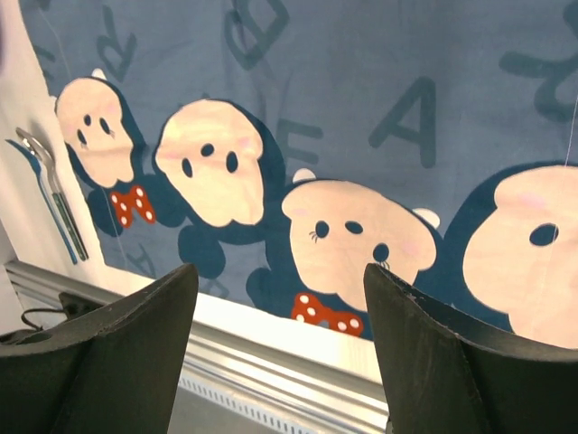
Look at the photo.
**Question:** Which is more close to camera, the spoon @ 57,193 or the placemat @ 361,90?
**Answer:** The placemat

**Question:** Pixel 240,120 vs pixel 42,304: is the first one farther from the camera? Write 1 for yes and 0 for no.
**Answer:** 0

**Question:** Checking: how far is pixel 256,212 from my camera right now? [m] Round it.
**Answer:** 0.35m

